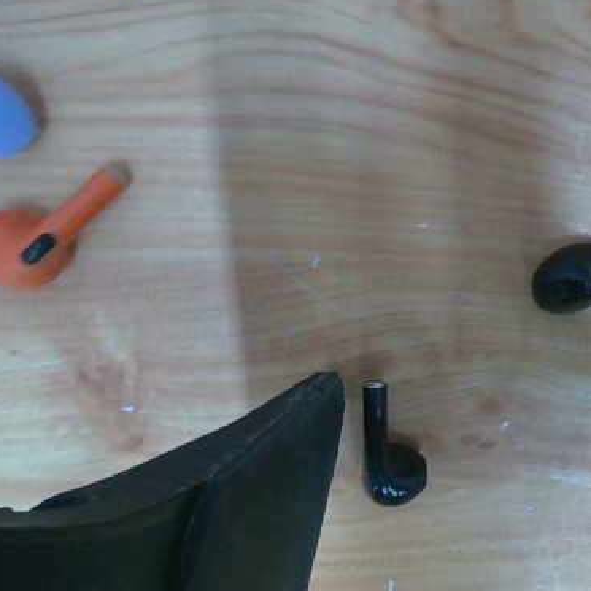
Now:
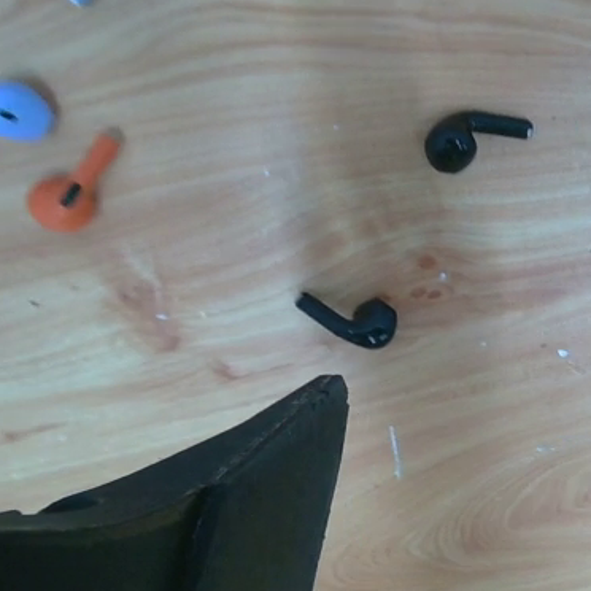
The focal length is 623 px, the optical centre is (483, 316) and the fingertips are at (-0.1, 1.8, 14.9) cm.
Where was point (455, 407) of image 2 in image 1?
[474, 571]
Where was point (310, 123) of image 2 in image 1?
[392, 212]
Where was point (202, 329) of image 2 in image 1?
[179, 433]
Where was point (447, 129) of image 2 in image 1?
[569, 262]
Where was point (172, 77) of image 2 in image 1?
[219, 113]
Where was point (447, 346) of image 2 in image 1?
[485, 504]
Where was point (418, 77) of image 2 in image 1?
[547, 186]
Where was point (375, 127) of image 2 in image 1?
[475, 236]
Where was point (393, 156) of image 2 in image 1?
[487, 275]
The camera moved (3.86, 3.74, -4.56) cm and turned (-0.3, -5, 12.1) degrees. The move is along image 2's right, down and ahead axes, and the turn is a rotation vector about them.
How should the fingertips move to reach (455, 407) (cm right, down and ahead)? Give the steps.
Same point in image 1: (474, 571)
Lens distortion: small
Corrected for the turn = (474, 571) rotated by (0.3, 5, -12.1) degrees = (582, 559)
Disparity in y = 559 - 407 = 152 px
Pixels from centre = 559 - 316 = 243 px
Depth = (focal length * move down - pixels from centre * move ahead) / disparity = (623 * 3.74 - 243 * (-4.56)) / 152 = (2330.02 - (-1108.08)) / 152 = 3438.1 / 152 = 22.6 cm
Right of the camera = (x - centre x) * depth / focal length = (455 - 483) * 22.6 / 623 = -1.0 cm
Down from the camera = (y - centre y) * depth / focal length = (407 - 316) * 22.6 / 623 = 3.3 cm
From the fingertips = (right, down, depth) - fingertips = (-1.0, 3.3, 22.6) - (-0.1, 1.8, 14.9) = (-0.9, 1.5, 7.7) cm
Between the fingers? no
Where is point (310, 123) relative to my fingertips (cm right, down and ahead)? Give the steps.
Same point in image 1: (392, 212)
Lens distortion: small
Corrected for the turn = (392, 212) rotated by (0.3, 5, -12.1) degrees = (427, 225)
Disparity in x = 427 - 310 = 117 px
Pixels from centre = 427 - 483 = -56 px
Depth = (focal length * move right - pixels from centre * move ahead) / disparity = (623 * 3.86 - (-56) * (-4.56)) / 117 = (2404.78 - 255.36) / 117 = 2149.42 / 117 = 18.4 cm
Right of the camera = (x - centre x) * depth / focal length = (310 - 483) * 18.4 / 623 = -5.1 cm
Down from the camera = (y - centre y) * depth / focal length = (123 - 316) * 18.4 / 623 = -5.7 cm
From the fingertips = (right, down, depth) - fingertips = (-5.1, -5.7, 18.4) - (-0.1, 1.8, 14.9) = (-5.0, -7.5, 3.5) cm
Between the fingers? no
